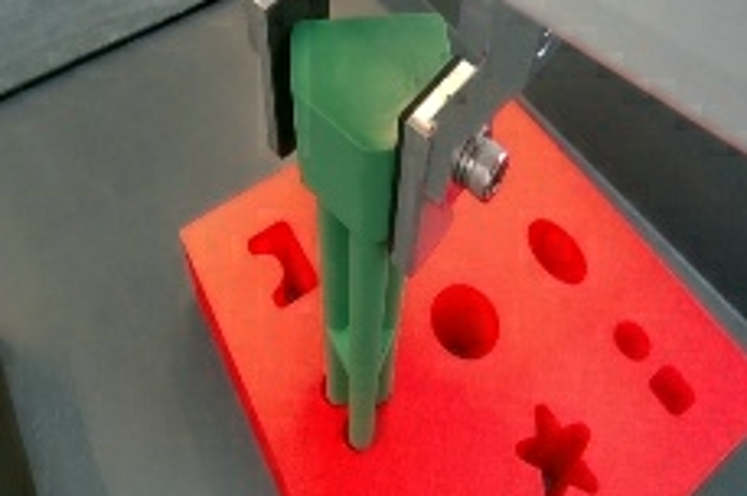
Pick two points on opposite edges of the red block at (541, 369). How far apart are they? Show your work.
Actual size ≈ 23.2 cm
Opposite edges: (279, 482), (696, 304)
Apparent size = √((696 − 279)² + (482 − 304)²) = 453 px
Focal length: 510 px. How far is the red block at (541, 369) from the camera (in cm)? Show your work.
Depth = focal length × actual size ÷ apparent size = 510 × 23.2 ÷ 453 = 26.1 cm
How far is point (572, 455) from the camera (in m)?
0.246
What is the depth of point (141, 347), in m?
0.314
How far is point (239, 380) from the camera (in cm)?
25.9
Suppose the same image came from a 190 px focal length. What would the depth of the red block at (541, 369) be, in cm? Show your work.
Depth = focal length × actual size ÷ apparent size = 190 × 23.2 ÷ 453 = 9.7 cm
